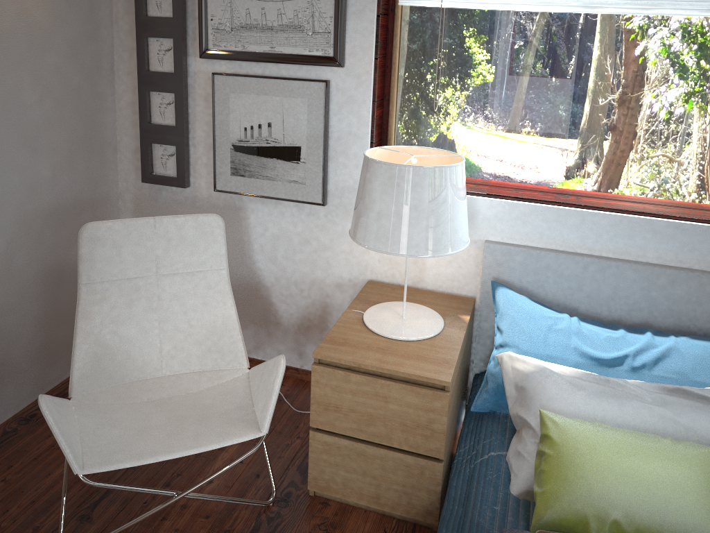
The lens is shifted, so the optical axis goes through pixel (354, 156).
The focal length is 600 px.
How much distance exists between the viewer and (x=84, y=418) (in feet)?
6.00

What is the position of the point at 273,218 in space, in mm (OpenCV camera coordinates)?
(-342, 259, 2542)

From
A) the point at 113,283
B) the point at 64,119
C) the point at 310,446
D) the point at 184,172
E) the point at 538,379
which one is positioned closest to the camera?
the point at 538,379

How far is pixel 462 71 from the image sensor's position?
233 cm

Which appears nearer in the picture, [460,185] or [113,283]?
[460,185]

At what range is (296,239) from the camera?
8.29 feet

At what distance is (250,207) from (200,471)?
999mm

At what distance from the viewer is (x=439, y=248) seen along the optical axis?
1857mm

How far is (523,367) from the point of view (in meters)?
1.87

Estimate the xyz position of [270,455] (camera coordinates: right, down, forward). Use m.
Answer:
(-0.30, 1.06, 2.15)

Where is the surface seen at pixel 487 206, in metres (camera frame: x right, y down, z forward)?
(0.49, 0.19, 2.25)

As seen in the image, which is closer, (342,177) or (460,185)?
(460,185)

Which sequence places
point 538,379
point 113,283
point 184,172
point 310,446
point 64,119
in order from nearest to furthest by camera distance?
point 538,379 → point 310,446 → point 113,283 → point 64,119 → point 184,172

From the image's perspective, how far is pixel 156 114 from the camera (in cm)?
259

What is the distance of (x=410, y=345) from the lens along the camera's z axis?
1933mm

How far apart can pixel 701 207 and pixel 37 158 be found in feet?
8.05

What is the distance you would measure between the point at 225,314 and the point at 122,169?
94 cm

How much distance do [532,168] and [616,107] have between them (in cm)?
37

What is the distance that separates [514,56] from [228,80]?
3.69 feet

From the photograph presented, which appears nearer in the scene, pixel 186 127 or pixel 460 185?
pixel 460 185

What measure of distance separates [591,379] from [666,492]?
387 millimetres

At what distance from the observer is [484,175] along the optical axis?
7.81ft

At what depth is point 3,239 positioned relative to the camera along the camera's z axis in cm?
218
